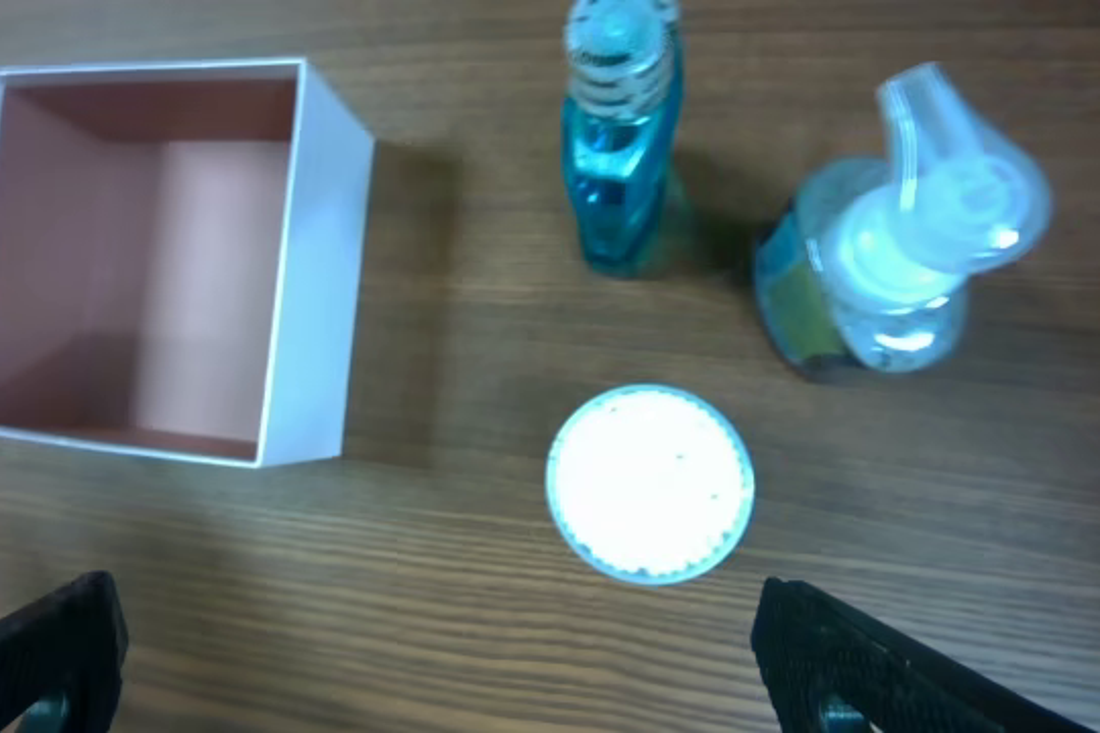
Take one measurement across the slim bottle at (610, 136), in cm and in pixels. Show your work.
Physical span ≈ 3.8 cm
Edges: (562, 135), (672, 139)
Span in pixels = √((672 - 562)² + (139 - 135)²) = 110 px
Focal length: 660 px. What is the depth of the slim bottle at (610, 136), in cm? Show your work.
Distance from the camera = focal length · physical span / span in pixels = 660 · 3.8 / 110 = 22.8 cm
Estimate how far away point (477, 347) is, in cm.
37.0
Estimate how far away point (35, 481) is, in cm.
43.2
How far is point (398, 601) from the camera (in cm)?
37.0
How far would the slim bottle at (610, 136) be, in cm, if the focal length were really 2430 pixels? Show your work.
Distance from the camera = focal length · physical span / span in pixels = 2430 · 3.8 / 110 = 83.9 cm
